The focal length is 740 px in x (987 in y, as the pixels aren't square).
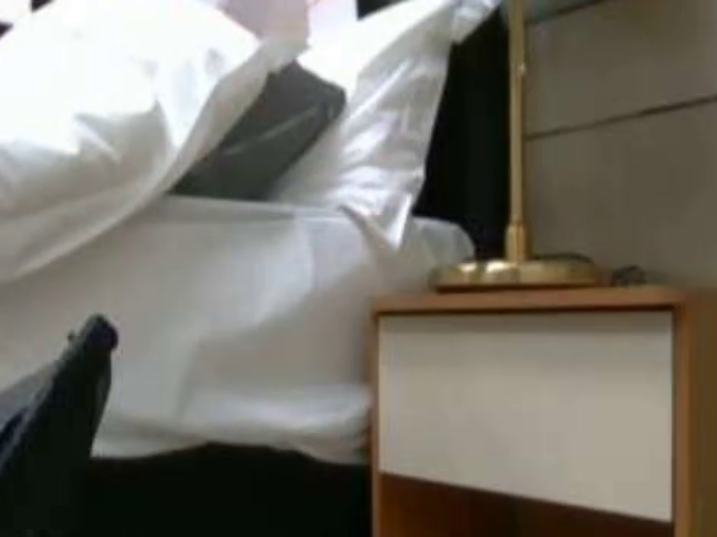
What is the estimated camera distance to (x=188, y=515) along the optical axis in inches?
30.91

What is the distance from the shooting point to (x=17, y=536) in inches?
3.83

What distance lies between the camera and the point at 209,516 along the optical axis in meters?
0.802

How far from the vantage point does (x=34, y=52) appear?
0.873 metres

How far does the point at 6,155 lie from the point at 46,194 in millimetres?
39

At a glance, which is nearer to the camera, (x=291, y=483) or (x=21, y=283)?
(x=21, y=283)

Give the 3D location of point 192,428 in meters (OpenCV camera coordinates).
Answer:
(-0.170, 0.124, 0.744)

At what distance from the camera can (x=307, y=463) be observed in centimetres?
89.3

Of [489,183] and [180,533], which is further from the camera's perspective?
[489,183]

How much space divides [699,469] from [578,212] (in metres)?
0.427

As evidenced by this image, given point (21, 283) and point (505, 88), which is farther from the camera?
point (505, 88)

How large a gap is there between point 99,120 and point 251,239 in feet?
0.656

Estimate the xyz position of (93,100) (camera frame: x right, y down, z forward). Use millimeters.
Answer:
(-246, -115, 700)

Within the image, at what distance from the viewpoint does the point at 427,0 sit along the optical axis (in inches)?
42.89

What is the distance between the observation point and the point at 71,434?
0.113 meters

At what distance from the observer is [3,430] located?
0.099 metres

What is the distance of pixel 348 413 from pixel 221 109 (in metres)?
0.302

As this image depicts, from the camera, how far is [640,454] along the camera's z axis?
25.01 inches

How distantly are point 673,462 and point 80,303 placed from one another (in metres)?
0.542

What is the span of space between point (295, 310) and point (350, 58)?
344 millimetres

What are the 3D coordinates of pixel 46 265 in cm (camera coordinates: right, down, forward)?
(-27.5, -0.1, 65.4)
